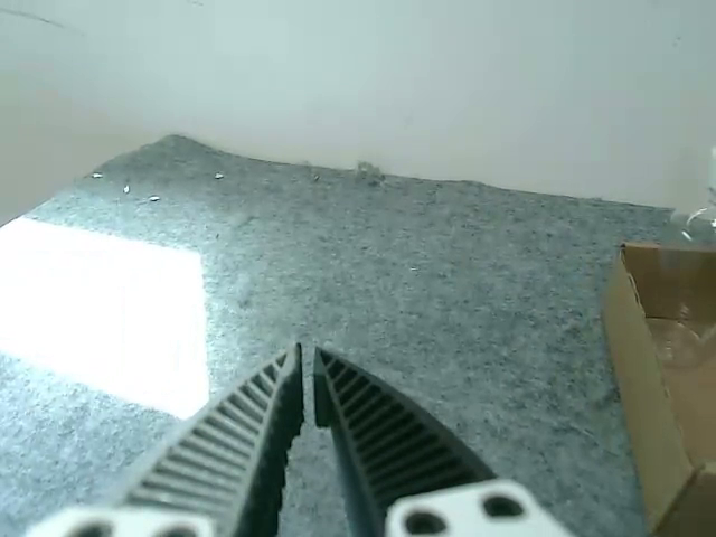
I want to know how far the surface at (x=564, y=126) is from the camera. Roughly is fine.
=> 47 centimeters
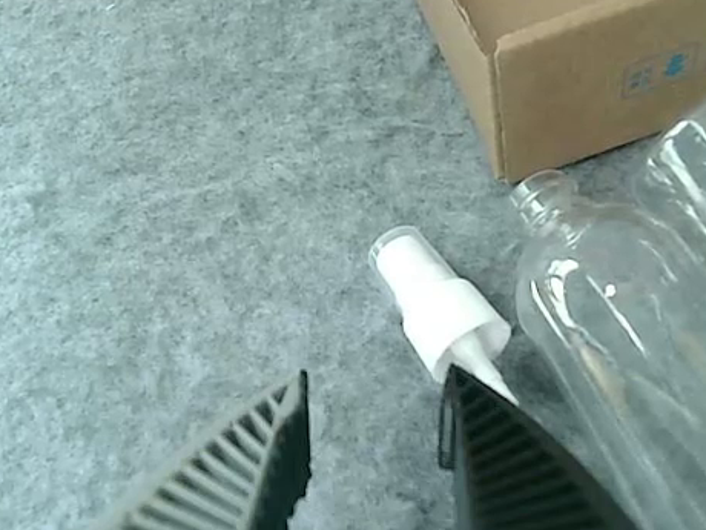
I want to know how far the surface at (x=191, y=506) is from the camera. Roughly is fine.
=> 9 centimeters
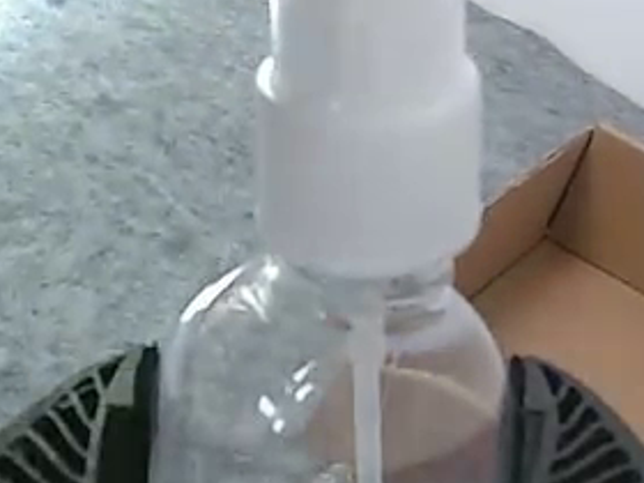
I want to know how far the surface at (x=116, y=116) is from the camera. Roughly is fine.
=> 41 centimeters
